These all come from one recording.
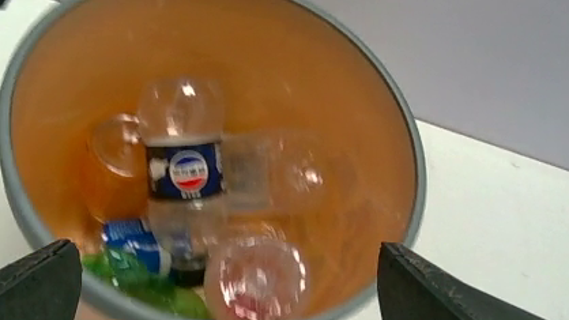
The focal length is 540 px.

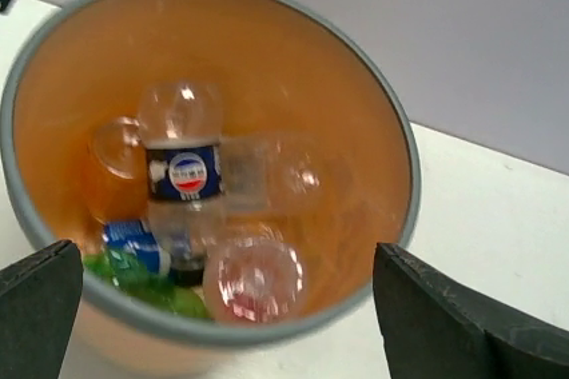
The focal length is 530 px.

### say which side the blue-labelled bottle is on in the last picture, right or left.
Left.

